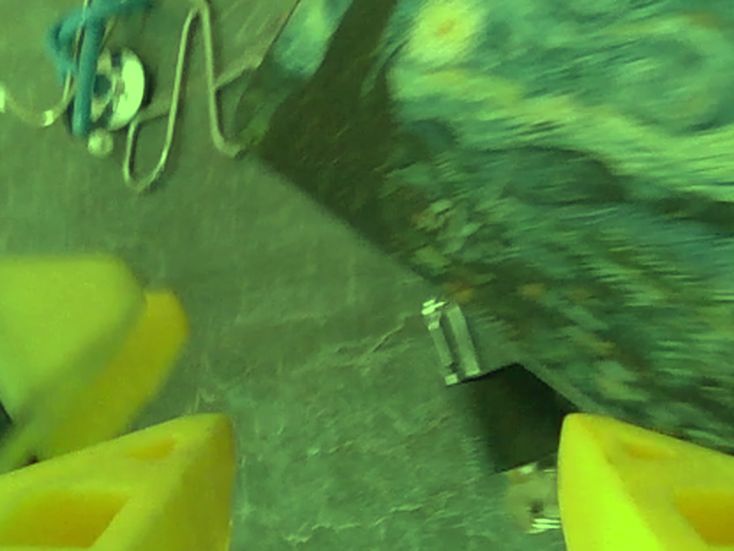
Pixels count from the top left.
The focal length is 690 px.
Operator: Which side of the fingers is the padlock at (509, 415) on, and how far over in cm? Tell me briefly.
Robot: 3.3 centimeters right, roughly.
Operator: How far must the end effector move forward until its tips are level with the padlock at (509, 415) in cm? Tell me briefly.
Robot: Something like 8.3 centimeters.
